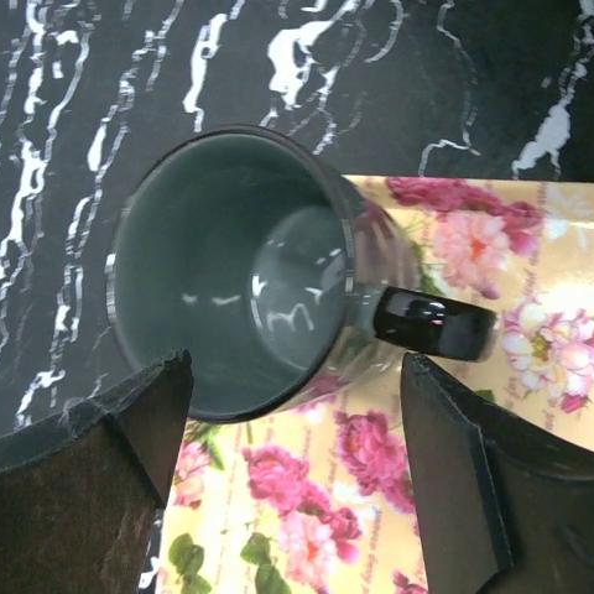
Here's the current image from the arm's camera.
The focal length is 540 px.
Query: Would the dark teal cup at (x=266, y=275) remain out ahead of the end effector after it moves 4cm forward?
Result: yes
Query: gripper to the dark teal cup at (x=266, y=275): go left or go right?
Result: left
